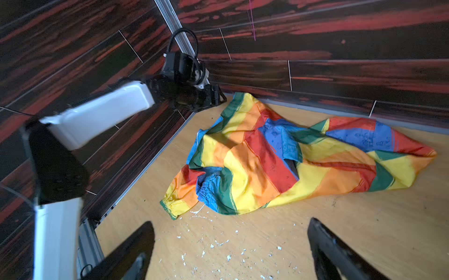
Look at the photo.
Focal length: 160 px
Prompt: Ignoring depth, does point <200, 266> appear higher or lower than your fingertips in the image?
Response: lower

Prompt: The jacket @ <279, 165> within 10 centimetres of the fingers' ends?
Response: no

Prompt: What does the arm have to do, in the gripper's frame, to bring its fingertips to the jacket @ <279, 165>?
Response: 13.1 centimetres to the right, then 13.7 centimetres down, then 25.6 centimetres forward

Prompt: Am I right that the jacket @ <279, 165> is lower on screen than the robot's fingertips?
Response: no

